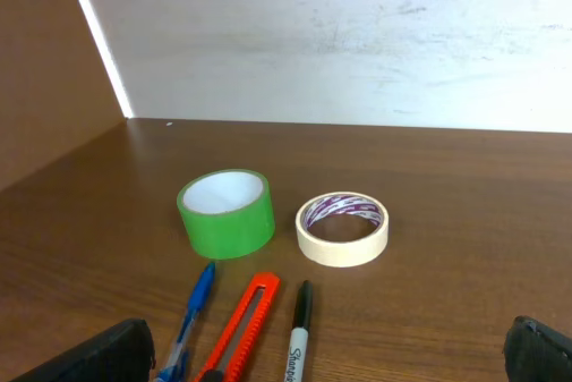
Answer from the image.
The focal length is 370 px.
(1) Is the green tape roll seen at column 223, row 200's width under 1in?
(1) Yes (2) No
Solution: 2
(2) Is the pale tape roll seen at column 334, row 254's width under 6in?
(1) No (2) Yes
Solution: 2
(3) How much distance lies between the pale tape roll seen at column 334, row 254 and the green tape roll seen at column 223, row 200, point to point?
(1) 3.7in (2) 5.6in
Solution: 2
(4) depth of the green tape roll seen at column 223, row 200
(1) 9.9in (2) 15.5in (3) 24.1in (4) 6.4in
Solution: 2
